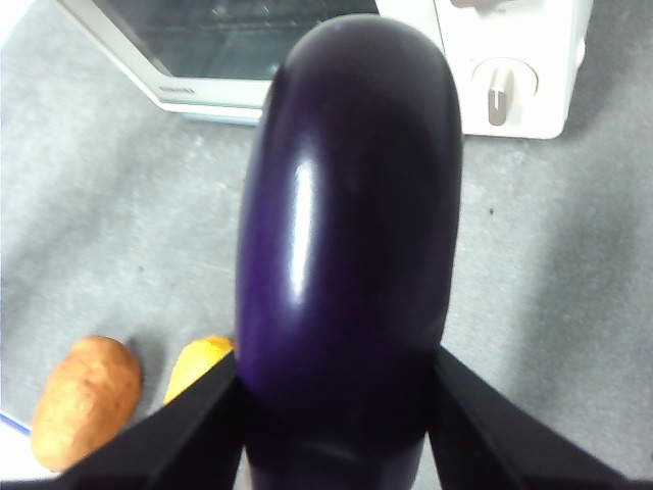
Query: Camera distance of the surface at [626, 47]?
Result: Estimated at 34.1 cm.
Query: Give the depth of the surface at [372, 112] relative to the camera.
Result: I'd estimate 7.6 cm.
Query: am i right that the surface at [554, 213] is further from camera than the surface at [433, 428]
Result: yep
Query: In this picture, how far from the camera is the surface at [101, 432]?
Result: I'd estimate 32.2 cm.
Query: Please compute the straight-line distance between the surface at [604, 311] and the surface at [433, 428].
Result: 22.2 cm
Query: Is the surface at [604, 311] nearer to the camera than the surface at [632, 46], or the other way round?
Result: The surface at [604, 311] is closer.
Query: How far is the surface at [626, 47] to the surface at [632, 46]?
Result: I get 0.3 cm.
